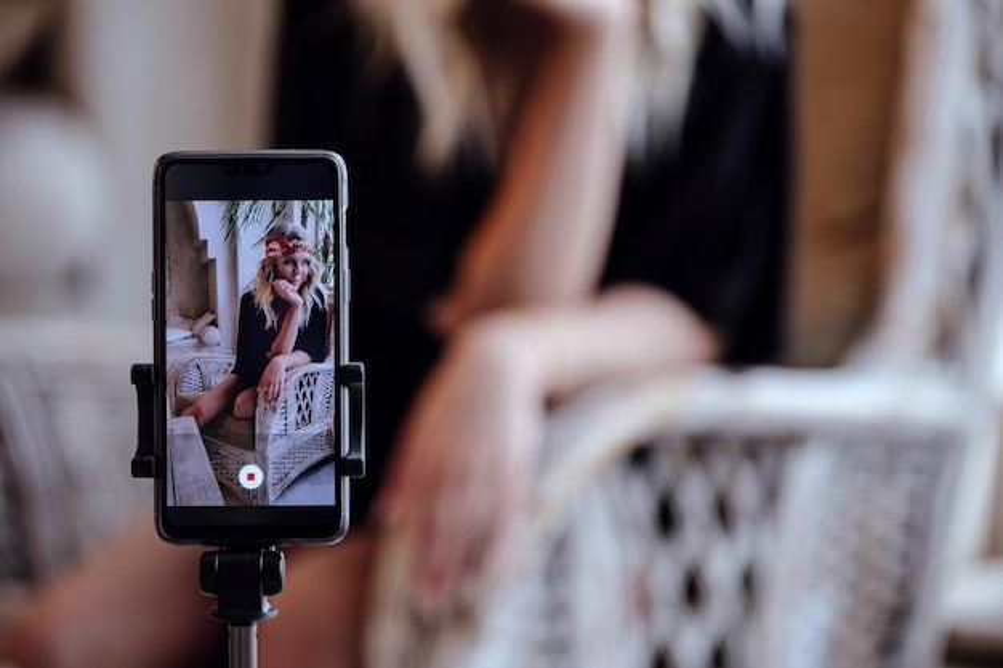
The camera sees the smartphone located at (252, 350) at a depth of 18.4in.
